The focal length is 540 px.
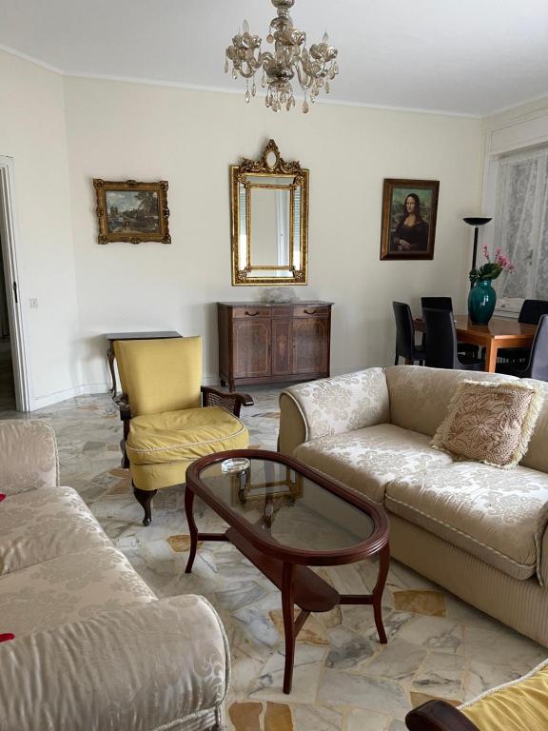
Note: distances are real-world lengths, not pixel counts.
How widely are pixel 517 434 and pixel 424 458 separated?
1.39 ft

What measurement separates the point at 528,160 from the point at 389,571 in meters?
5.12

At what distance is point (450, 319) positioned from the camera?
14.5 ft

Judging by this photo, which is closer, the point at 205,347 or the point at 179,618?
the point at 179,618

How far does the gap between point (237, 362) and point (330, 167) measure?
2.36 meters

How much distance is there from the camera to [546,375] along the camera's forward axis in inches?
165

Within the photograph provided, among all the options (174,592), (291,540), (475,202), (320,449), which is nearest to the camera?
(291,540)

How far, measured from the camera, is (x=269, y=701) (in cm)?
173

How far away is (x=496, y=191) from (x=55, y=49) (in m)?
4.75

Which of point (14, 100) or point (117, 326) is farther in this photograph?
point (117, 326)

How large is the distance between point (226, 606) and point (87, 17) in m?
3.87

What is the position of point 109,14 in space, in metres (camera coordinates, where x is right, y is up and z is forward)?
(-1.12, 2.39, 3.70)

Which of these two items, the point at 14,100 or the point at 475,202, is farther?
the point at 475,202

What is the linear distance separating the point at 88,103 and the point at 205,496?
4.27m

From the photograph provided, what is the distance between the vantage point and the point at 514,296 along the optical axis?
20.1 ft

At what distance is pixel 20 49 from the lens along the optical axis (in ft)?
14.3

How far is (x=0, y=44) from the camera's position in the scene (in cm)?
423

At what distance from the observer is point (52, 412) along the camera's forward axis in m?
4.84

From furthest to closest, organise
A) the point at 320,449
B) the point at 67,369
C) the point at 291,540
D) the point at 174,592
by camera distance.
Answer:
the point at 67,369 → the point at 320,449 → the point at 174,592 → the point at 291,540

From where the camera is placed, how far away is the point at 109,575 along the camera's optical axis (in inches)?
63.0

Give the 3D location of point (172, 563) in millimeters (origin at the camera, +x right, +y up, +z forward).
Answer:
(-468, -912, 2512)

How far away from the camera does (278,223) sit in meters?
5.77

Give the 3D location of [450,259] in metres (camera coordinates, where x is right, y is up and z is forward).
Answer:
(2.12, 1.27, 6.53)
